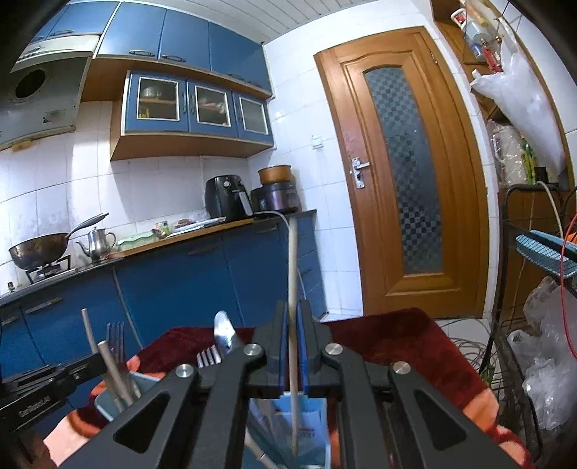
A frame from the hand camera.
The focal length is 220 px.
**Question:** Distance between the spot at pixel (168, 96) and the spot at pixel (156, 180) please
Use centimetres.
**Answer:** Roughly 50 centimeters in a straight line.

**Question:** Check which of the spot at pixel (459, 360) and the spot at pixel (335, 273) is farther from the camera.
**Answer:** I think the spot at pixel (335, 273).

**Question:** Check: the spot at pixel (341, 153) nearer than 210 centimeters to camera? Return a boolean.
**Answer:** True

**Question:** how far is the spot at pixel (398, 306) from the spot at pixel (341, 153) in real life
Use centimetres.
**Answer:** I'd say 101 centimeters.

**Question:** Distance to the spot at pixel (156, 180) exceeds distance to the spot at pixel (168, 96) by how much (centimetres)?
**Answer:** It's 27 centimeters farther away.

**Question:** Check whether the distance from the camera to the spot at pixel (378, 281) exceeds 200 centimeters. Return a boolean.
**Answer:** False

